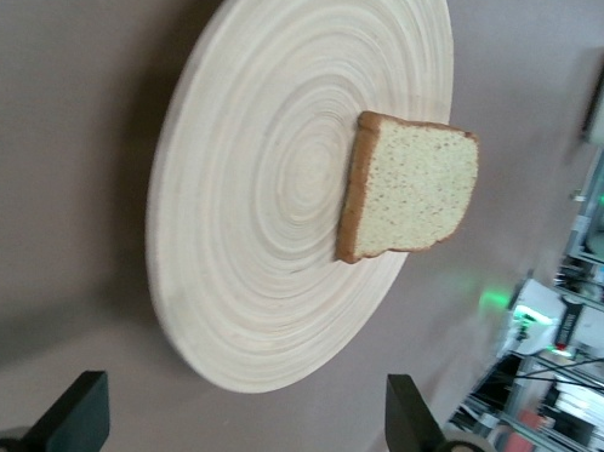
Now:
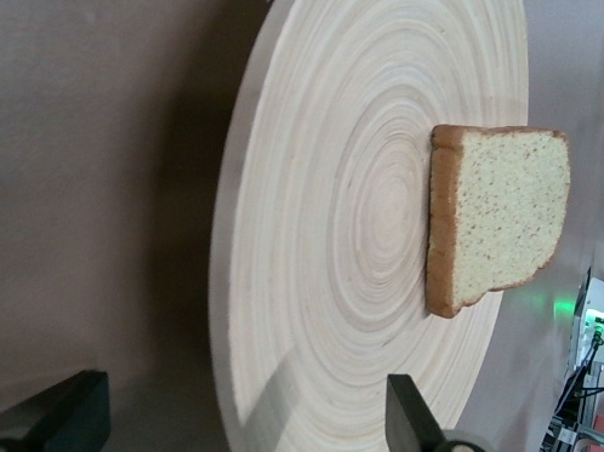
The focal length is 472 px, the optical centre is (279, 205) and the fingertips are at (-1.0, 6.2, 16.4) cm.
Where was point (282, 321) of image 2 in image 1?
[204, 227]
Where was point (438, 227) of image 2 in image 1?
[353, 191]
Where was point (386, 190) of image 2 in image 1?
[310, 154]
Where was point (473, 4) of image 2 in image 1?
[405, 20]
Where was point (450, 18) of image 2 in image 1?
[384, 29]
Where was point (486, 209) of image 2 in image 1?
[395, 184]
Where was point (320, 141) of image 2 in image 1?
[254, 106]
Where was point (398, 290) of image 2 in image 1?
[312, 234]
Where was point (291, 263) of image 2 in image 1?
[218, 188]
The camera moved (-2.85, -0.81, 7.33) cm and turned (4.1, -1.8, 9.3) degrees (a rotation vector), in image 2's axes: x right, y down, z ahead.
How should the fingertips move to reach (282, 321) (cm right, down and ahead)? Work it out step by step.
Same point in image 1: (204, 227)
Lens distortion: small
Without the rotation = (204, 227) rotated by (-4.1, 1.8, -9.3) degrees = (226, 271)
Disparity in x = 226 - 282 = -56 px
Pixels from centre = 226 - 279 = -53 px
Depth = (focal length · move right - pixels from centre · move ahead) / disparity = (472 · (-2.85) - (-53) · 7.33) / (-56) = (-1345.2 - (-388.49)) / (-56) = -956.71 / (-56) = 17.1 cm
Right of the camera = (x - centre x) · depth / focal length = (282 - 279) · 17.1 / 472 = 0.1 cm
Down from the camera = (y - centre y) · depth / focal length = (321 - 205) · 17.1 / 472 = 4.2 cm
Offset = (right, down, depth) - fingertips = (0.1, 4.2, 17.1) - (-1.0, 6.2, 16.4) = (1.1, -2.0, 0.7) cm
Would the fingertips close on that exact spot? no
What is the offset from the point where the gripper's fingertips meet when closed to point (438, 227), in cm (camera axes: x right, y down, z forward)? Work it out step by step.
Same point in image 1: (353, 191)
Lens distortion: small
Without the rotation = (353, 191) rotated by (-4.1, 1.8, -9.3) degrees = (368, 212)
Disparity in x = 368 - 438 = -70 px
Pixels from centre = 368 - 279 = 89 px
Depth = (focal length · move right - pixels from centre · move ahead) / disparity = (472 · (-2.85) - 89 · 7.33) / (-70) = (-1345.2 - 652.37) / (-70) = -1997.57 / (-70) = 28.5 cm
Right of the camera = (x - centre x) · depth / focal length = (438 - 279) · 28.5 / 472 = 9.6 cm
Down from the camera = (y - centre y) · depth / focal length = (227 - 205) · 28.5 / 472 = 1.3 cm
Offset = (right, down, depth) - fingertips = (9.6, 1.3, 28.5) - (-1.0, 6.2, 16.4) = (10.6, -4.9, 12.1) cm
Would the fingertips close on that exact spot? no
